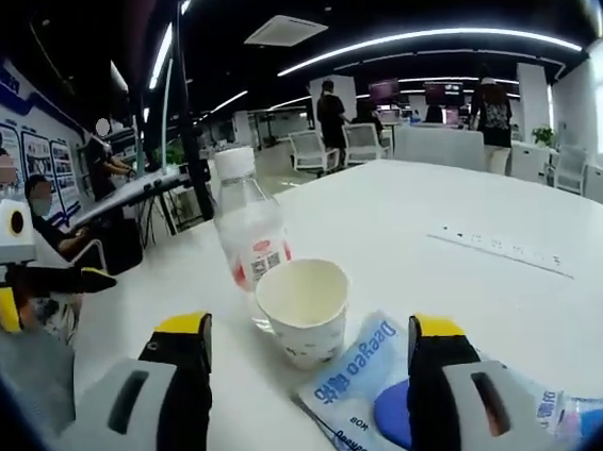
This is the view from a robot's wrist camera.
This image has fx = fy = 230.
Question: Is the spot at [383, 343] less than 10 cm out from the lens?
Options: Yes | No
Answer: No

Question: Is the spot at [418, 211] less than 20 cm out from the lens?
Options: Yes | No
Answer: No

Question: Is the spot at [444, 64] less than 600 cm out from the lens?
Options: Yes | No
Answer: Yes

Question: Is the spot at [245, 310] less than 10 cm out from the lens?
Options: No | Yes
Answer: No

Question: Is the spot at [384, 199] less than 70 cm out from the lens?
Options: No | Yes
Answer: Yes

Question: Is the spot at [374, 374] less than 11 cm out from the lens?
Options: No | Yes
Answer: No

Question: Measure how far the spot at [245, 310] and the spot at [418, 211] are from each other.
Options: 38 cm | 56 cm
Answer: 38 cm

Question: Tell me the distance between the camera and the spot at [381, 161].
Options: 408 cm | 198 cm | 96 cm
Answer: 96 cm

